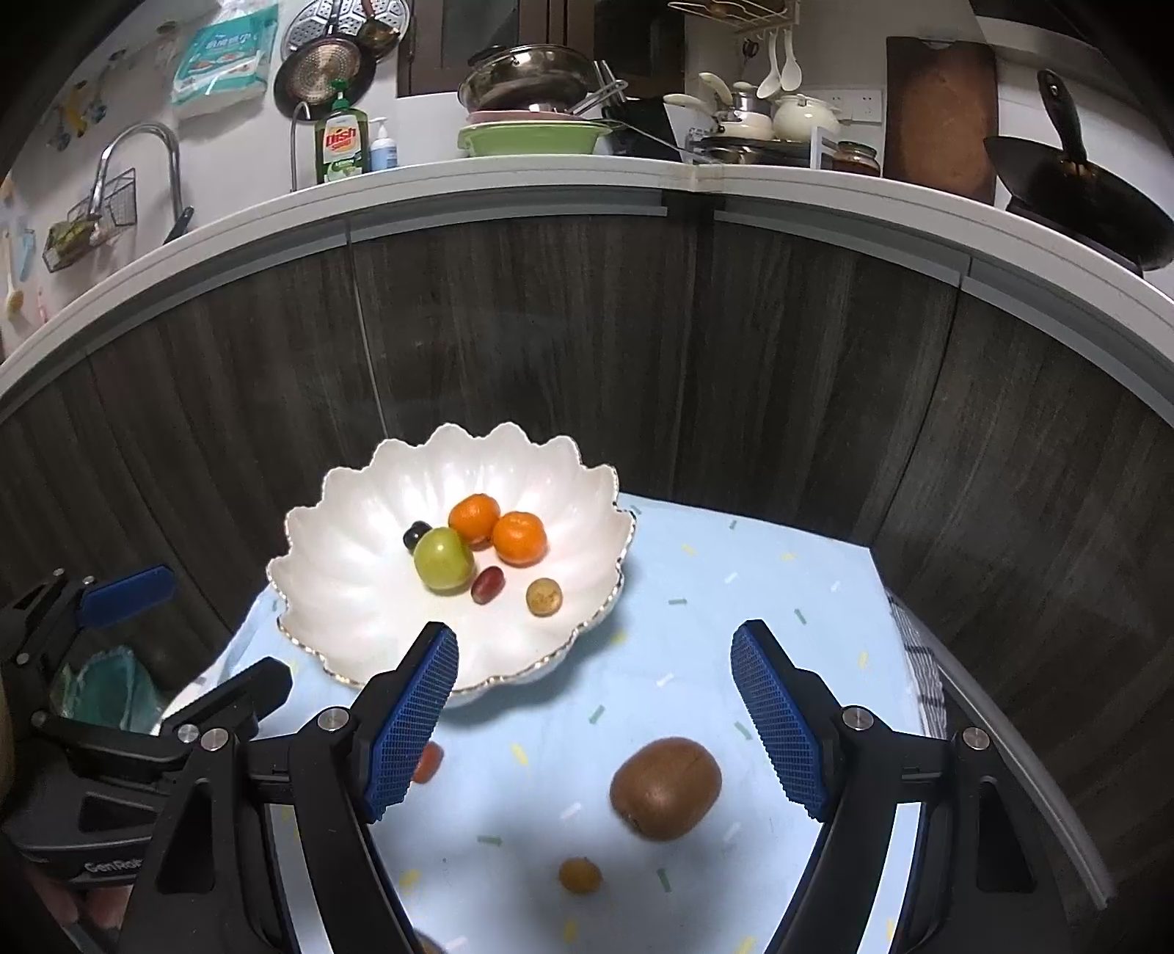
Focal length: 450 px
1. A helper must lay a rope straight from the camera to one object. Which requires the longest rope, the brown kiwi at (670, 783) or the small round fruit at (442, 558)?
(A) the brown kiwi
(B) the small round fruit
B
2. Plotting raw top-origin pixel (x, y) centers on a standard y-up chart, which point sits nearer the chart's bottom, the small orange fruit at (519, 534) or the brown kiwi?
(A) the small orange fruit
(B) the brown kiwi
A
3. If the small orange fruit at (519, 534) were moved to exactly where the brown kiwi is, would it look smaller in the photo?
(A) yes
(B) no
B
